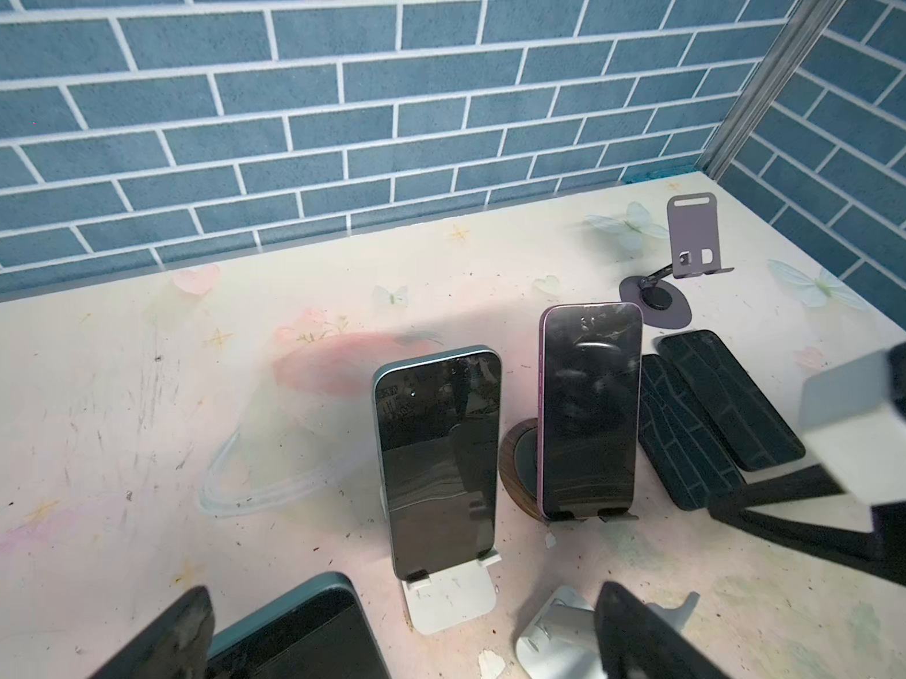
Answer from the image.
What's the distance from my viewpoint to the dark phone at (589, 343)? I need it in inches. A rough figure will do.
10 inches
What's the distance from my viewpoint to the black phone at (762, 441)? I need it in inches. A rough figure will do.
14 inches
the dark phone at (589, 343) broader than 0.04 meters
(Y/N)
Y
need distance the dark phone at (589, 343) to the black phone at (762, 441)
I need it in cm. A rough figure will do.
25 centimeters
